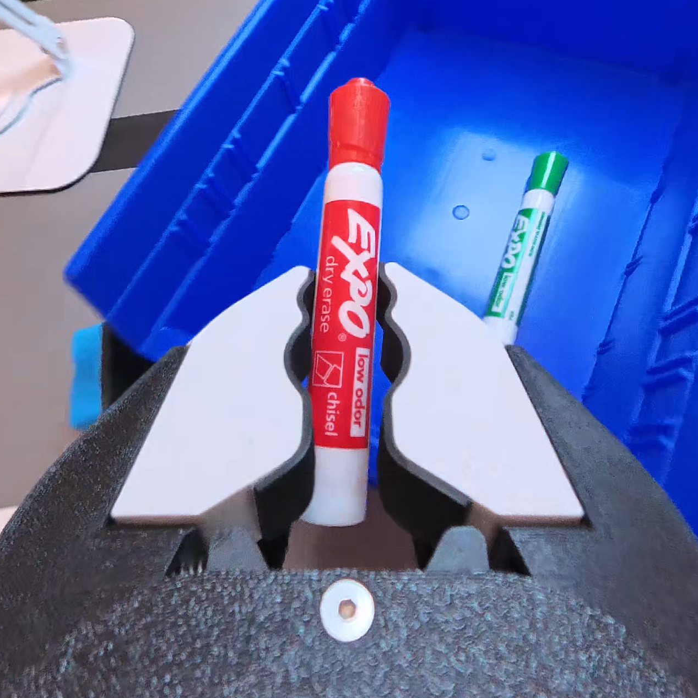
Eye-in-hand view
The spot at pixel column 68, row 130 vs the spot at pixel column 634, row 514: is the first one farther from the camera? Answer: yep
Let me know the depth of the spot at pixel column 405, row 357. Answer: Looks like 93 mm.
Who's closer to the camera, the spot at pixel column 65, row 127 or the spot at pixel column 472, row 476? Answer: That's the spot at pixel column 472, row 476.
Guess how far the spot at pixel column 286, row 346 is from the lens. Answer: Approximately 95 mm.
Can you tell how far the spot at pixel column 292, row 475 is from the camera? Answer: That's 73 mm.
The spot at pixel column 472, row 476 from the spot at pixel column 68, row 130, distance? Answer: That's roughly 379 mm.
dist the spot at pixel column 292, row 475 to the spot at pixel column 634, row 514? Answer: The distance is about 50 mm.
